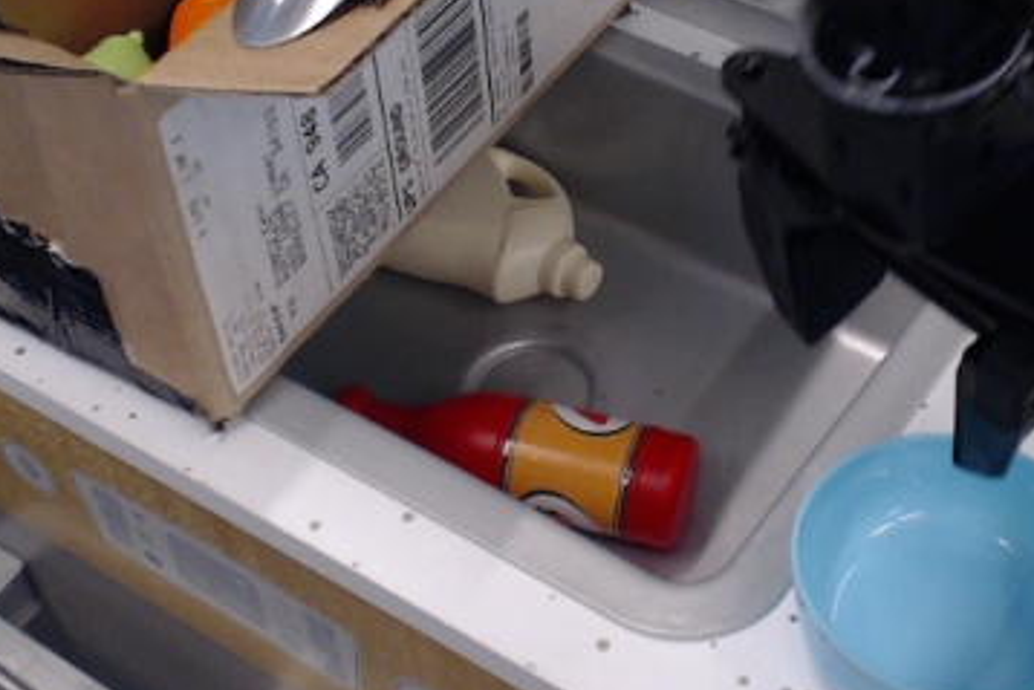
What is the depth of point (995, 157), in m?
0.322
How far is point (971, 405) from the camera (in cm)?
34.7
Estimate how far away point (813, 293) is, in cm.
38.9
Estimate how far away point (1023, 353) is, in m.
0.330
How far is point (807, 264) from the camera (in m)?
0.379
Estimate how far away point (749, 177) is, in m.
0.363
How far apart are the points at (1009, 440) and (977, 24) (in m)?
0.095
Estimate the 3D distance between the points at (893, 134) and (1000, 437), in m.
0.072
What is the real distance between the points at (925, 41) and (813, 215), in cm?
9.0
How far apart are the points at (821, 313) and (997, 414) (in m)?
0.067
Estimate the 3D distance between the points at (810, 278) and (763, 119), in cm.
4.6
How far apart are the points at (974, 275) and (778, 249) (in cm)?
5.9
